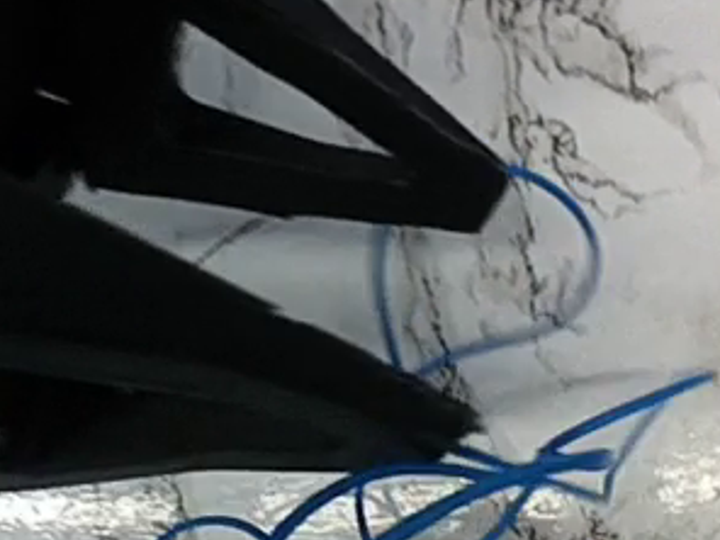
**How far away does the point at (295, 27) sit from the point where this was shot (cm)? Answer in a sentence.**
The point at (295, 27) appears at a camera distance of 11.5 centimeters.

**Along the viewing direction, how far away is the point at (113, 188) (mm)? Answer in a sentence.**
Relative to the camera, the point at (113, 188) sits at a depth of 153 millimeters.

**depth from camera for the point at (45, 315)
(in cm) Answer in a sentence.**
Along the camera's viewing axis, the point at (45, 315) is 7.9 centimeters out.

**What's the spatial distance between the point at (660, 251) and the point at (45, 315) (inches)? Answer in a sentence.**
Between the point at (660, 251) and the point at (45, 315), the distance is 5.4 inches.

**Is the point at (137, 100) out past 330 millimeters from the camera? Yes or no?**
no

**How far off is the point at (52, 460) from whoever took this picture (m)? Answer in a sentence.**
Relative to the camera, the point at (52, 460) sits at a depth of 0.112 meters.

